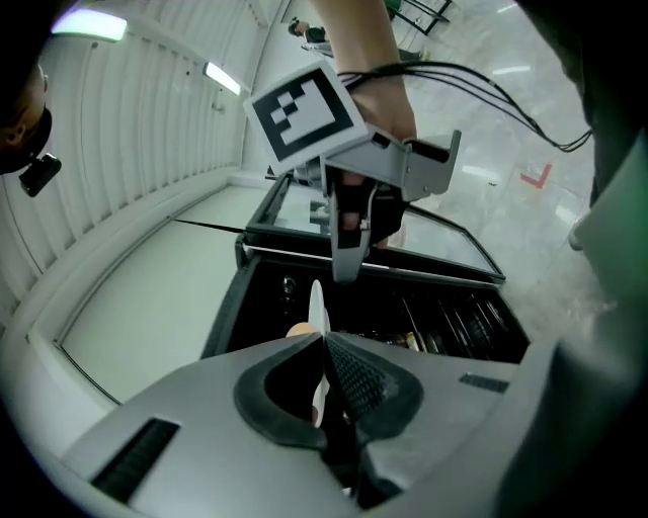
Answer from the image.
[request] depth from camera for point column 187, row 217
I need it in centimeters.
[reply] 159.5
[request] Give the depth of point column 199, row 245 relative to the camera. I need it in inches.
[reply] 50.6
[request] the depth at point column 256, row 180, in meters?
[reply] 2.995
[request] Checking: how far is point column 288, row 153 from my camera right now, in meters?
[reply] 0.088
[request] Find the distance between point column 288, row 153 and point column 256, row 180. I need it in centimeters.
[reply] 364.3
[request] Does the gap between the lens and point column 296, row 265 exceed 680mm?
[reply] No
